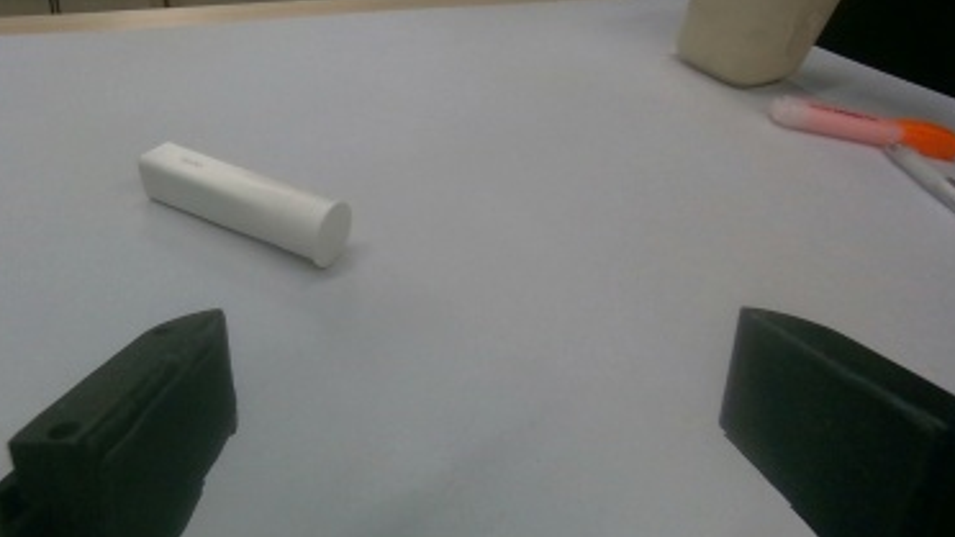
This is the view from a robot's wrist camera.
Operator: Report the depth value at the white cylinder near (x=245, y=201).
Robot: 8.3 in
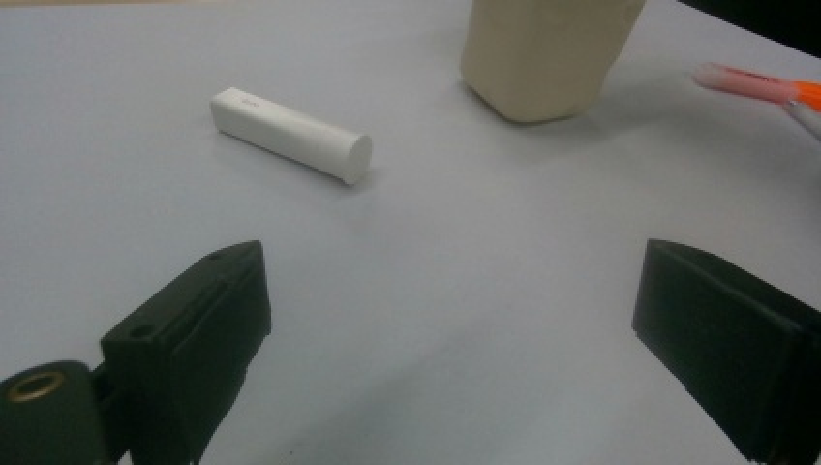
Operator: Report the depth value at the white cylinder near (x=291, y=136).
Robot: 8.2 in
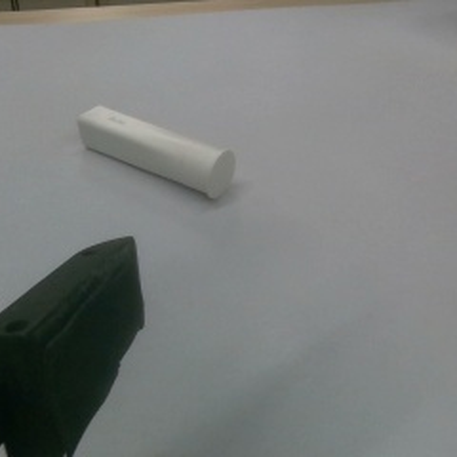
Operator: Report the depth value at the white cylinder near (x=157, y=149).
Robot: 8.3 in
